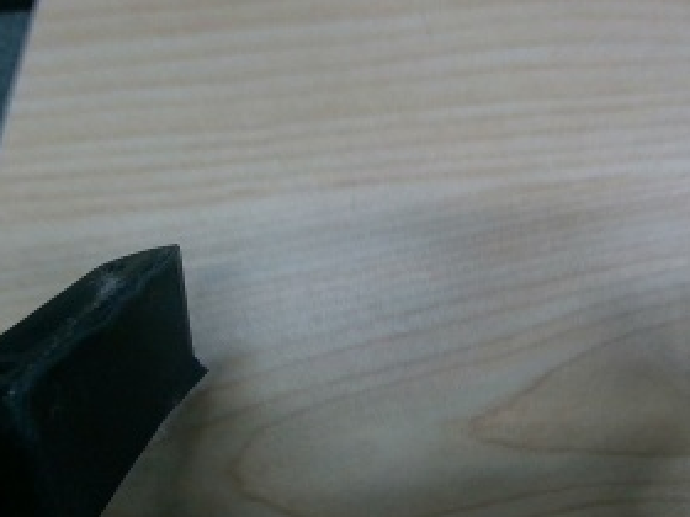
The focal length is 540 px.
<question>Which one is deeper in the image, pixel (121, 240) or pixel (503, 400)?</question>
<answer>pixel (121, 240)</answer>
<question>Compute the depth of pixel (35, 75) in camera coordinates. A rough figure will do.</question>
<answer>approximately 15cm</answer>
<question>From this vantage point, how far off is pixel (464, 336)? A rough figure will do.</question>
<answer>approximately 10cm</answer>
